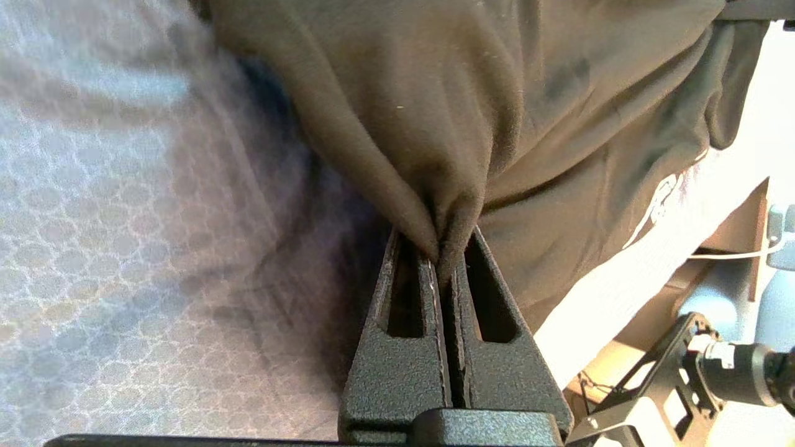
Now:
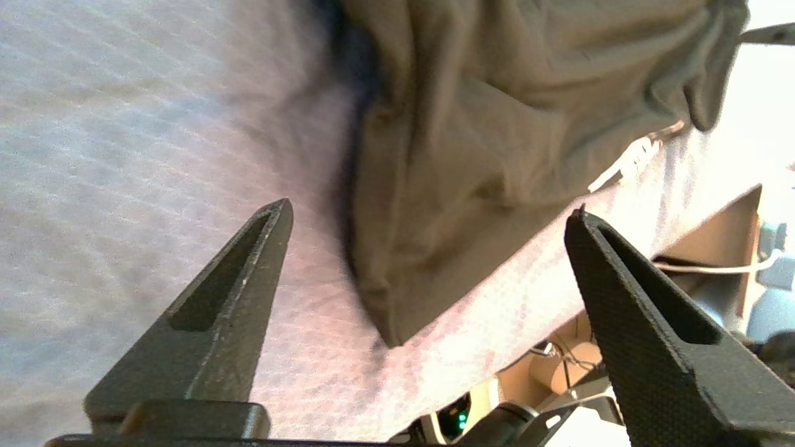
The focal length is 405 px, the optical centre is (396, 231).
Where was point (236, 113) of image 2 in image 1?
[204, 300]
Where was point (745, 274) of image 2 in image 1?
[755, 258]
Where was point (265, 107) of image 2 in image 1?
[236, 280]
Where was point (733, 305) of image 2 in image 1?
[745, 289]
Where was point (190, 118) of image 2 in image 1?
[146, 318]
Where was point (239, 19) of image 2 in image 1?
[193, 190]
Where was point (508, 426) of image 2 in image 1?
out of view
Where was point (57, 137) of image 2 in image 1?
out of view
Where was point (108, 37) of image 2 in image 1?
[31, 260]
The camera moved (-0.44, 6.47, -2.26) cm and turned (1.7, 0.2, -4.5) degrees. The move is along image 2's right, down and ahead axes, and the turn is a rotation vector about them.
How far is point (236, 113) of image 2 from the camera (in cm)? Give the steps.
Same point in image 1: (204, 300)
Lens distortion: small
Without the rotation = (204, 300) rotated by (-1.7, -0.2, 4.5) degrees = (196, 297)
Disparity in y = 297 - 113 = 184 px
Pixels from centre = 297 - 231 = 66 px
Depth = (focal length × move down - pixels from centre × move ahead) / disparity = (405 × 6.47 - 66 × (-2.26)) / 184 = (2620.35 - (-149.16)) / 184 = 2769.51 / 184 = 15.1 cm
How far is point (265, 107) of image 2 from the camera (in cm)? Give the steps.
Same point in image 1: (236, 280)
Lens distortion: small
Without the rotation = (236, 280) rotated by (-1.7, -0.2, 4.5) degrees = (230, 279)
Disparity in y = 279 - 107 = 172 px
Pixels from centre = 279 - 231 = 48 px
Depth = (focal length × move down - pixels from centre × move ahead) / disparity = (405 × 6.47 - 48 × (-2.26)) / 172 = (2620.35 - (-108.48)) / 172 = 2728.83 / 172 = 15.9 cm
